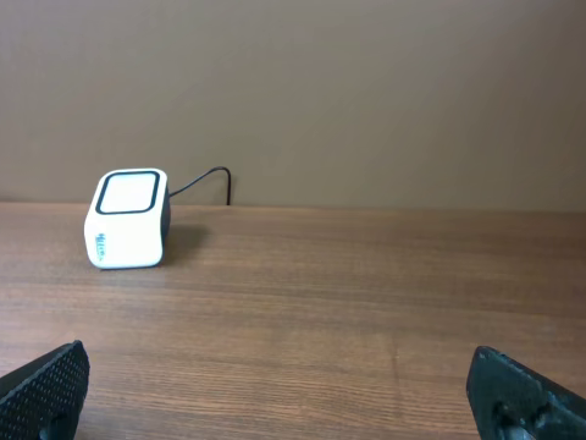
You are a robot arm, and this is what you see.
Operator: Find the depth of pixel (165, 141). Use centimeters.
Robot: The camera is 60.8 cm from pixel (165, 141).
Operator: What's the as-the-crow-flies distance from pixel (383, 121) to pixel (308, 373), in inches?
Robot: Close to 15.1 in.
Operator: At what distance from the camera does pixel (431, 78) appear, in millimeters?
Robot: Depth: 546 mm.
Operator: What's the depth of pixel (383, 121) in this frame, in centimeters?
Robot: The camera is 57.6 cm from pixel (383, 121).
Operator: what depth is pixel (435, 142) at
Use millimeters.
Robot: I'd estimate 585 mm.
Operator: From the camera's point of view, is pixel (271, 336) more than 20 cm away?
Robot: yep
